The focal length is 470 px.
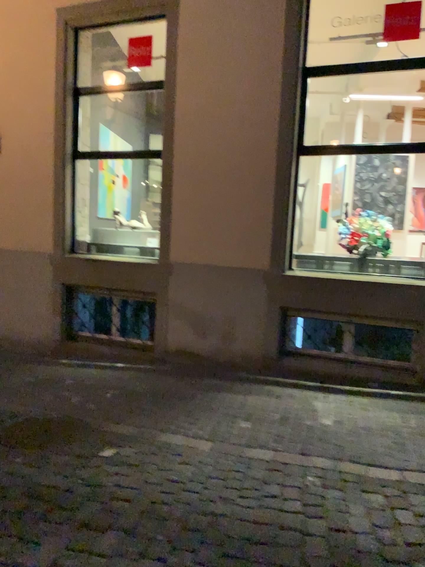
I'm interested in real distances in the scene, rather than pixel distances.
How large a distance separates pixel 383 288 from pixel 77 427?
10.7 ft

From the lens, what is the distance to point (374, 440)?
3.57 meters

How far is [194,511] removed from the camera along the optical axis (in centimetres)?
260

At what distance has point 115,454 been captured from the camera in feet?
11.1

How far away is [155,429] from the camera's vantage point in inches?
151

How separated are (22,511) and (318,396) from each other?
9.33 ft

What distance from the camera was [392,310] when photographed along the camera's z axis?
491 cm

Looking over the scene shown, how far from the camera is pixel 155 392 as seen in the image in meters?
4.84

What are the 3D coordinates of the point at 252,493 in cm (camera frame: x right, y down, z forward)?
(24, 129, 280)

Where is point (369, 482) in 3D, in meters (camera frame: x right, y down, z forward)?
(0.99, 1.29, 2.95)

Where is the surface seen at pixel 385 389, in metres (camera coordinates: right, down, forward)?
(1.73, 1.12, 4.70)

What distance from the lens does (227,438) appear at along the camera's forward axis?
143 inches

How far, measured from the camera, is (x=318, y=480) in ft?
9.77

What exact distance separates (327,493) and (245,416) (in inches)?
52.4

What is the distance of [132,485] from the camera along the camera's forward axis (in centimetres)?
289
